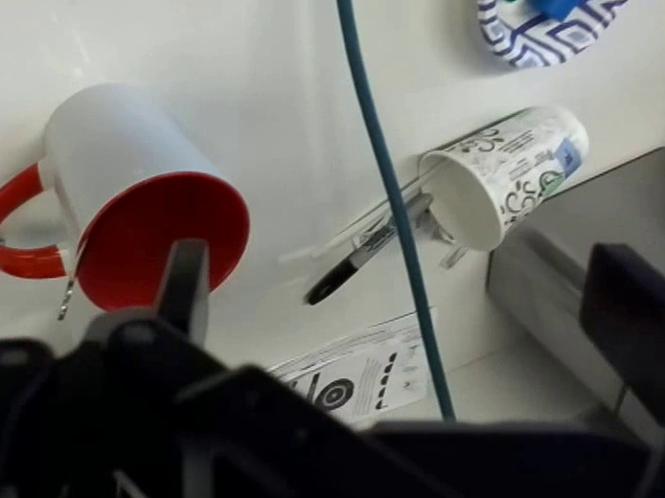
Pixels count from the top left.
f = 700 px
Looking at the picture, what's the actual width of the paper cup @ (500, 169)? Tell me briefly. About 7.4 centimeters, judging by the image.
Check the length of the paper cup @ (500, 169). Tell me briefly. Somewhere around 13.2 centimeters.
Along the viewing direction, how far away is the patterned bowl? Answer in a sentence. The depth is 51.1 centimeters.
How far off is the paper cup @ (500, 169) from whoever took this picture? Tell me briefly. Looks like 51.9 centimeters.
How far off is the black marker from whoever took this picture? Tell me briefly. Somewhere near 58.6 centimeters.
